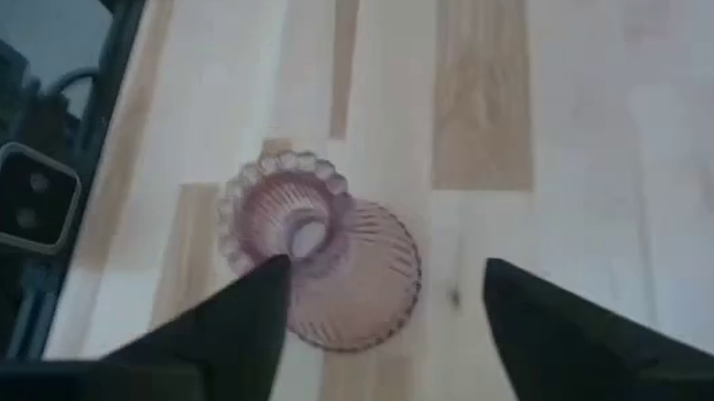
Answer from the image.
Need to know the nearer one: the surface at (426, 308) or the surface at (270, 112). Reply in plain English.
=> The surface at (426, 308), by the look of it.
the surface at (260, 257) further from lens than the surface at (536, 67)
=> No
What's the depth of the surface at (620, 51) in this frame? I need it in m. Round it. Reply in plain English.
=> The depth is 0.21 meters.
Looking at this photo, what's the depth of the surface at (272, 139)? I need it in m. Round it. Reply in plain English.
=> I'd say 0.23 meters.
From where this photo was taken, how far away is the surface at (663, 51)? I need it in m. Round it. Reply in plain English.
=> 0.21 meters, roughly.
